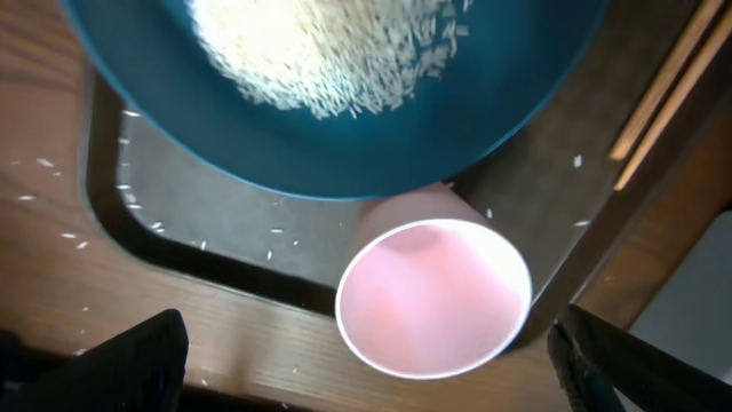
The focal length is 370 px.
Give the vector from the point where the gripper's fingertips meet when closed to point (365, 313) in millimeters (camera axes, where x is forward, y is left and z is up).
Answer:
(69, -1, -13)

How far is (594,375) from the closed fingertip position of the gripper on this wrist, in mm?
51

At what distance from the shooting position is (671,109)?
0.20 metres

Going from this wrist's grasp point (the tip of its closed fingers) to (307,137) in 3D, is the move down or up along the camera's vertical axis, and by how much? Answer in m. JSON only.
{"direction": "up", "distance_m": 0.069}

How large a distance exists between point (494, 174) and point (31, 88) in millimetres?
252

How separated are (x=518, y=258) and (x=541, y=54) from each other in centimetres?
8.5

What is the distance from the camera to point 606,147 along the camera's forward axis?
8.19 inches

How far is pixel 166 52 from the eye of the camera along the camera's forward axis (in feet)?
0.53

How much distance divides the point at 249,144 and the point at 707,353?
0.28 metres

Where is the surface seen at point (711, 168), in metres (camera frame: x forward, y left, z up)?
(0.217, -0.206, 0.021)

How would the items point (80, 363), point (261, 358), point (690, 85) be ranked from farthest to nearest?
1. point (261, 358)
2. point (690, 85)
3. point (80, 363)

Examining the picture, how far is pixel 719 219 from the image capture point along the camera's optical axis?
0.23 metres

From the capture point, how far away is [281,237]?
0.741ft

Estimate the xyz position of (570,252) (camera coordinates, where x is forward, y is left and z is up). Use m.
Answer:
(0.235, -0.132, -0.031)

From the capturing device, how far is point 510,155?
0.21m

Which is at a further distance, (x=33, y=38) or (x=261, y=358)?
(x=261, y=358)

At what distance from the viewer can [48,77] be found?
0.617 feet

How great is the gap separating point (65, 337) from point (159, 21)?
231 mm

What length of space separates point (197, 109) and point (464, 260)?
0.483 feet

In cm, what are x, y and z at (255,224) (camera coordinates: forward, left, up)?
(22.2, 6.4, -1.2)

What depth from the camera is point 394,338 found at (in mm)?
167

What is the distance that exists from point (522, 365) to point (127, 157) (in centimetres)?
29.9

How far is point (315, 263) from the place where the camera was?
0.767 feet

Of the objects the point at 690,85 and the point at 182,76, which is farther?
the point at 690,85

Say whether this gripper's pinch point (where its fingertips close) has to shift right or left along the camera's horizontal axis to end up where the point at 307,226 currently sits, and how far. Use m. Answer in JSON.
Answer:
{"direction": "left", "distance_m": 0.033}

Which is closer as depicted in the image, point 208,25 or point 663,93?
point 208,25

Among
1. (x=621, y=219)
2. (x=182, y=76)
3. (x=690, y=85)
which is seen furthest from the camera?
(x=621, y=219)
